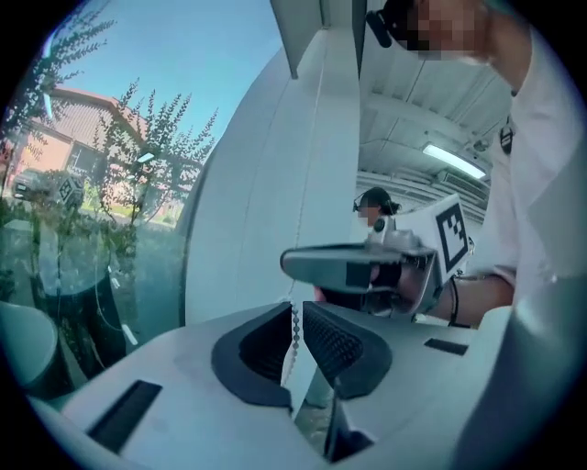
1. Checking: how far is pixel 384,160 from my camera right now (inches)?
Its depth is about 72.0 in.
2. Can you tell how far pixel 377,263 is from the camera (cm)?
I'd say 9.5 cm.
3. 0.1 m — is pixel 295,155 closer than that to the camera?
no
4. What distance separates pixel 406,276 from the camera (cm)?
Around 9.7 cm.
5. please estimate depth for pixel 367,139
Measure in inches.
It's about 60.9 in away.
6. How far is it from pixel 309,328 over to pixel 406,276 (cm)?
Best guess: 9.1 cm.
